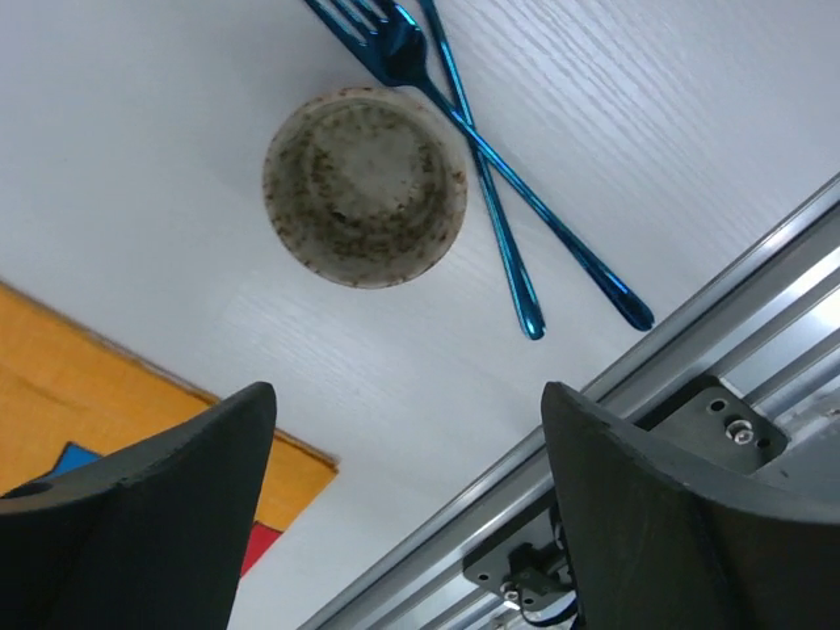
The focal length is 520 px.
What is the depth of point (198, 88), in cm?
19.7
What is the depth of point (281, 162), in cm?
18.3
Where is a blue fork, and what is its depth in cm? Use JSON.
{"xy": [383, 36], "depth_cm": 18.6}
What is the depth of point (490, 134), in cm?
20.6
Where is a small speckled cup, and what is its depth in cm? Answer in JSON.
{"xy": [365, 176], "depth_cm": 21.0}
